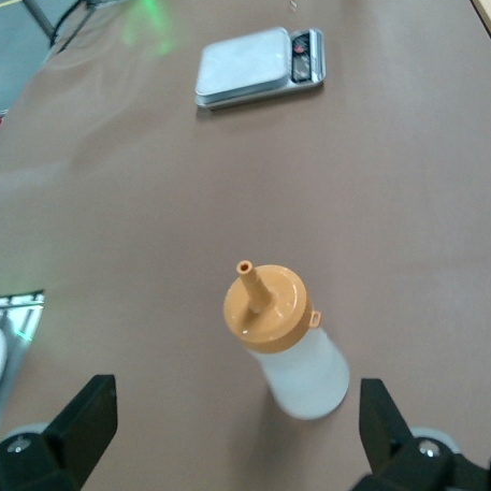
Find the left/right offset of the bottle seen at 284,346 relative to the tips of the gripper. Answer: Best guess: 0.8in to the right.
